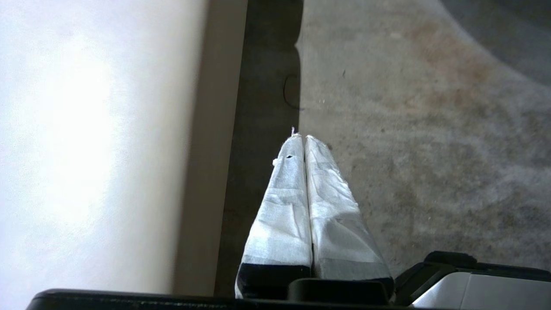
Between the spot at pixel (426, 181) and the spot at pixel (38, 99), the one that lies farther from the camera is the spot at pixel (426, 181).
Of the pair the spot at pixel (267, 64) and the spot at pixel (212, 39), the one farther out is the spot at pixel (267, 64).
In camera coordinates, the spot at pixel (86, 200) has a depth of 20.4cm.
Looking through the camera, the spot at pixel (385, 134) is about 66.1cm away.
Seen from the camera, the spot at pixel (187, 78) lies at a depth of 23.8cm.
